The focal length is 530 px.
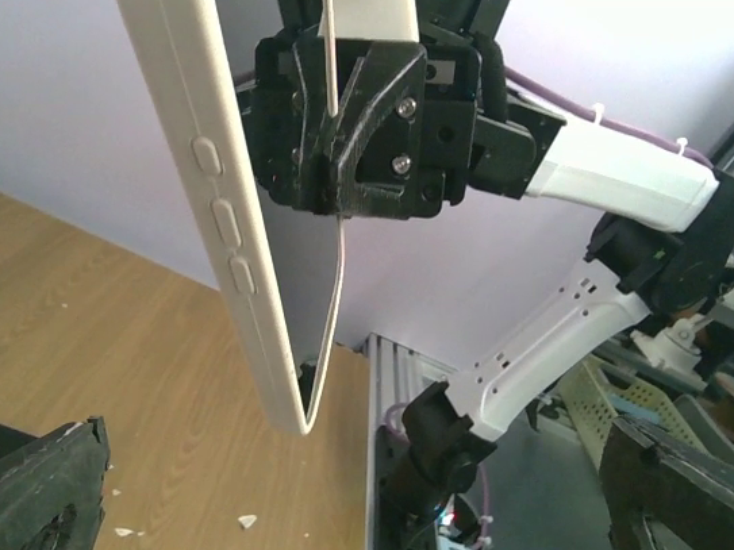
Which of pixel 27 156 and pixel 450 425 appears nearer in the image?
pixel 450 425

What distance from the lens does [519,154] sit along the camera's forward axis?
1.005 ft

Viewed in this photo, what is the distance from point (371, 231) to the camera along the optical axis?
77.9 centimetres

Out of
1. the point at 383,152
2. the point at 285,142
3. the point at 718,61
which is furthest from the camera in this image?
the point at 718,61

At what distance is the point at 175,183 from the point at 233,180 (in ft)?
2.36

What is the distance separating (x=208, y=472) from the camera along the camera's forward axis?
0.51 meters

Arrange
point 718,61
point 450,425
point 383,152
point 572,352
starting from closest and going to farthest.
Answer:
point 383,152, point 572,352, point 450,425, point 718,61

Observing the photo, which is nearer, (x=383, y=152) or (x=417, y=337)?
(x=383, y=152)

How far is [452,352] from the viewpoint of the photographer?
88.2 cm

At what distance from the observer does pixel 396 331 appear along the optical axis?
86.3cm

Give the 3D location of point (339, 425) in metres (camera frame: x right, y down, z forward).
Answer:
(-0.033, 0.184, 0.654)

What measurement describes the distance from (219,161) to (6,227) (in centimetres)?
71.5

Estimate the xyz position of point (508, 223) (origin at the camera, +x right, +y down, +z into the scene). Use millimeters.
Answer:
(206, -75, 777)

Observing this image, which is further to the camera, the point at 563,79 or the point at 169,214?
the point at 169,214

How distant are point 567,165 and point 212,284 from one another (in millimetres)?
591

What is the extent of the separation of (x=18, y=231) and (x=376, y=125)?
2.150ft

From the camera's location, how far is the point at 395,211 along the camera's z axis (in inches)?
7.96

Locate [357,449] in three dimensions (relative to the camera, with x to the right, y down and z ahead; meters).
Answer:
(-0.011, 0.207, 0.634)

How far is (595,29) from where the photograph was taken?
654 millimetres

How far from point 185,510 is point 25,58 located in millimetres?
607

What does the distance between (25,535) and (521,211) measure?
2.483 ft

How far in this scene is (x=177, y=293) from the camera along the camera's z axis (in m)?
0.71

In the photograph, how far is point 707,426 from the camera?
937 mm
